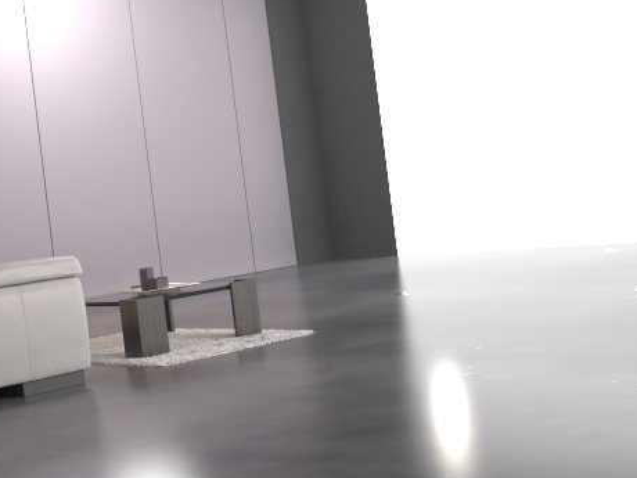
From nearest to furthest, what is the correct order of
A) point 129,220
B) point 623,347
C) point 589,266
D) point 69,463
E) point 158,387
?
1. point 69,463
2. point 623,347
3. point 158,387
4. point 589,266
5. point 129,220

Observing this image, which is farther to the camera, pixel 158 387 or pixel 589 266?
pixel 589 266

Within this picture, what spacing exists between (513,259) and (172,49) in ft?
11.9

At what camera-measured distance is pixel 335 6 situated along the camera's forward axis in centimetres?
1127

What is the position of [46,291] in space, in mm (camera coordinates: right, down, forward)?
(-1106, 213, 4983)

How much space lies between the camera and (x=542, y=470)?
9.15 feet

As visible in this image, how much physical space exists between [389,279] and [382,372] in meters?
4.10

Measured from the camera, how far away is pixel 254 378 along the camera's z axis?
4.68m

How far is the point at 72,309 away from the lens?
16.6 feet

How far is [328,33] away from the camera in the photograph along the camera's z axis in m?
11.4

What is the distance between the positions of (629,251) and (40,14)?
492 centimetres

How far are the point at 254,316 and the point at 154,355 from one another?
1.99 feet

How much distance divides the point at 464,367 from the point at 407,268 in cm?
504

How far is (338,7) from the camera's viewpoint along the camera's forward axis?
1125cm

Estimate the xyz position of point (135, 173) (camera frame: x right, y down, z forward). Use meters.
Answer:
(-1.54, -0.55, 10.27)

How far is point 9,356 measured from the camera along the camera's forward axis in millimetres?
4854

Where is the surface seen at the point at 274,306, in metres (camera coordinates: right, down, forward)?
(-0.27, 0.41, 7.52)

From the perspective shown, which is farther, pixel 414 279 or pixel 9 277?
pixel 414 279

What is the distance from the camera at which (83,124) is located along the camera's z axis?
9.96 m

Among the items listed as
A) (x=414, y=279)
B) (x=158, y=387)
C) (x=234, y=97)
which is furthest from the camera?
(x=234, y=97)

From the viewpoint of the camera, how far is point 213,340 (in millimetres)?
5998

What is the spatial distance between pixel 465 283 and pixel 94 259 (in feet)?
12.0
